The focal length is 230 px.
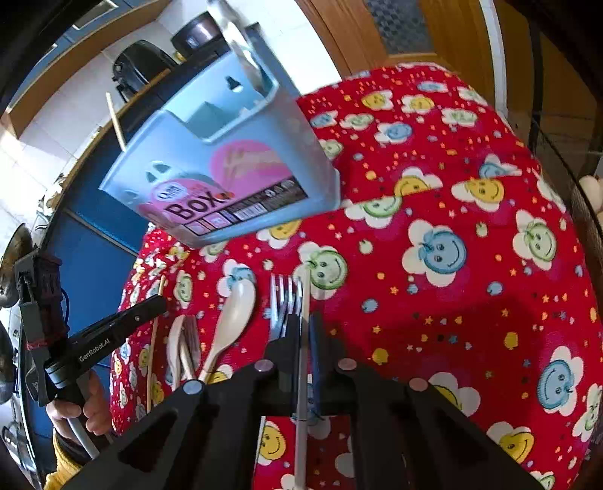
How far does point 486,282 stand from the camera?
0.10m

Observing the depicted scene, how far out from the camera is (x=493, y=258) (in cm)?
9.8

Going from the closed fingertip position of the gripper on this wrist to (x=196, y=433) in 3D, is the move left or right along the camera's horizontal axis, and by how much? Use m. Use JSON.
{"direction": "left", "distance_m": 0.033}

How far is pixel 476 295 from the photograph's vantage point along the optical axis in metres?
0.10

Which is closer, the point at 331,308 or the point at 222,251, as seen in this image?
the point at 331,308

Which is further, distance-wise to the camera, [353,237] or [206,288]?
[206,288]

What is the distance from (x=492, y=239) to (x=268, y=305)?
0.513 ft

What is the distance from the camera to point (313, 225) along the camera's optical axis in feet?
0.54

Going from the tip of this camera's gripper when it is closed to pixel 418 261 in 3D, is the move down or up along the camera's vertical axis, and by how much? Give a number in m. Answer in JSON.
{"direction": "up", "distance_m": 0.037}

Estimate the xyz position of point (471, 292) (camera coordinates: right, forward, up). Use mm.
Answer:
(91, 100, -16)

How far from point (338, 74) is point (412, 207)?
1330 mm

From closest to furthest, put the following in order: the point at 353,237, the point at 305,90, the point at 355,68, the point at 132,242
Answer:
the point at 353,237 < the point at 132,242 < the point at 355,68 < the point at 305,90

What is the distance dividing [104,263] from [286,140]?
2.209 ft

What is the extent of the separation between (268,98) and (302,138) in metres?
0.04

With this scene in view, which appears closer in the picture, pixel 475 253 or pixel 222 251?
pixel 475 253

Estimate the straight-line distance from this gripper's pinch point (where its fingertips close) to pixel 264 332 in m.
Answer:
0.04

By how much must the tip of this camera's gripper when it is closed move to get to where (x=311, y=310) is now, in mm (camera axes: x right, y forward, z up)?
(5, 17, 5)

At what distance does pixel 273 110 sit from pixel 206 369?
18.4 cm

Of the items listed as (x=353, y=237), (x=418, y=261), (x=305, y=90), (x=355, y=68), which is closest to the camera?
(x=418, y=261)

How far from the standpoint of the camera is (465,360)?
0.287 feet

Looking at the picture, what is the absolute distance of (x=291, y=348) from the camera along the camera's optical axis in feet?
0.30

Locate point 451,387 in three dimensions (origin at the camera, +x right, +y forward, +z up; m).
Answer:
(0.074, 0.085, -0.063)

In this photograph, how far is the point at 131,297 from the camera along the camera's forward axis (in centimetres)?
28.7

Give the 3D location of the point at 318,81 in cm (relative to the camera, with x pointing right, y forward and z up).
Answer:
(9.5, 105.1, 105.3)

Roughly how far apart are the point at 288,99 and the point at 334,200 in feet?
0.29

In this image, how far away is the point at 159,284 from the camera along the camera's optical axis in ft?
0.81

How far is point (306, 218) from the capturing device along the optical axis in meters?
0.17
